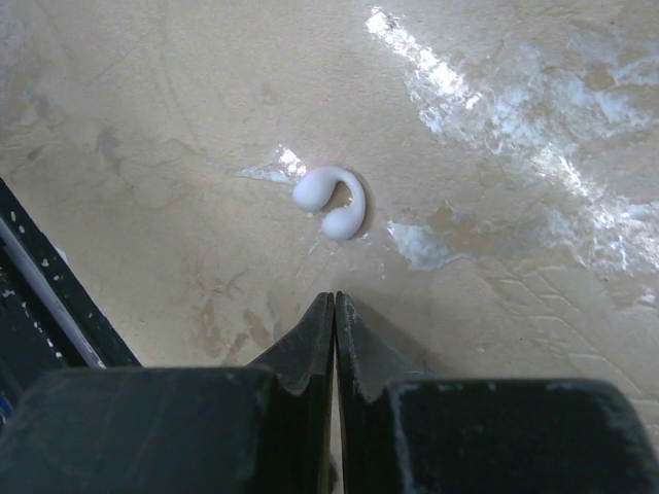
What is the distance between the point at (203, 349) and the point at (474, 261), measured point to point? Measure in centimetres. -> Looks like 12 centimetres.
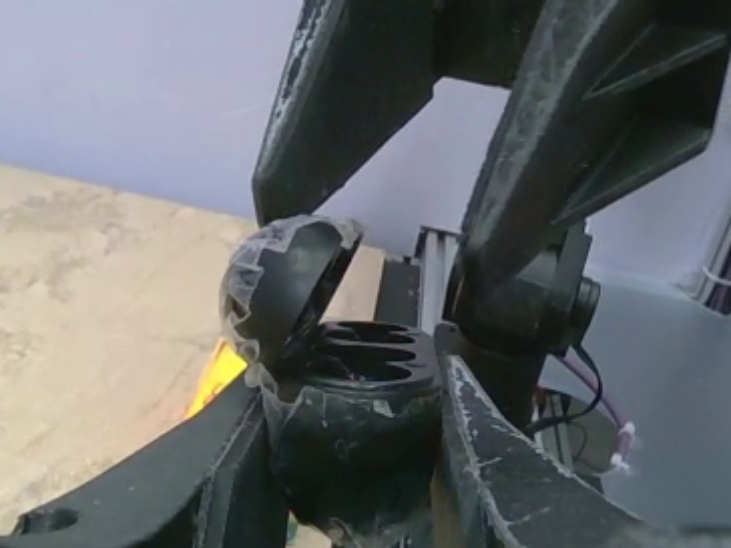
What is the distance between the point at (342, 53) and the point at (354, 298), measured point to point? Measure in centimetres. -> Looks like 53 centimetres.
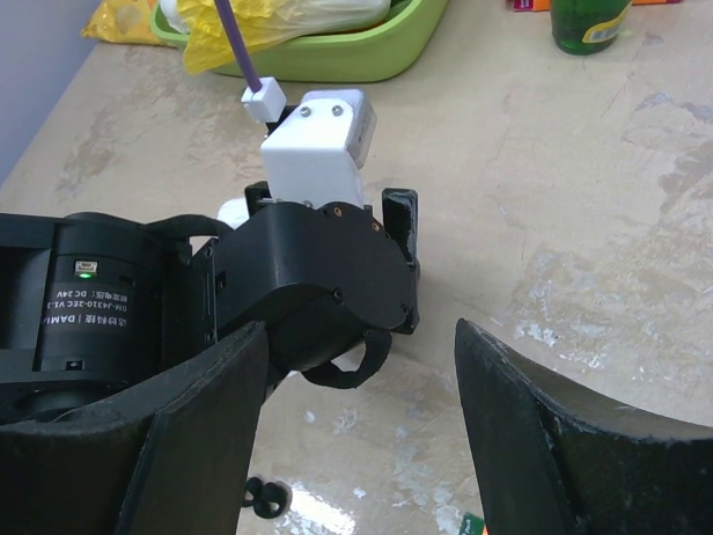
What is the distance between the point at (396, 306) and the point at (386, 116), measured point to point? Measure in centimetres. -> Looks like 34 centimetres.
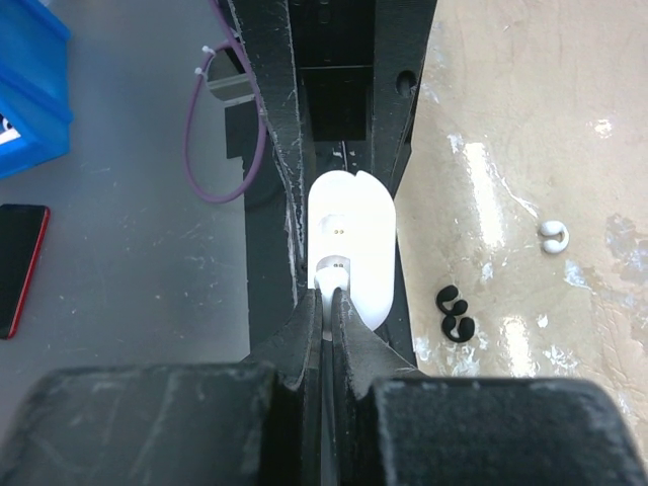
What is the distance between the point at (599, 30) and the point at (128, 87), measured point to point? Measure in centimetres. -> Looks like 53 centimetres.
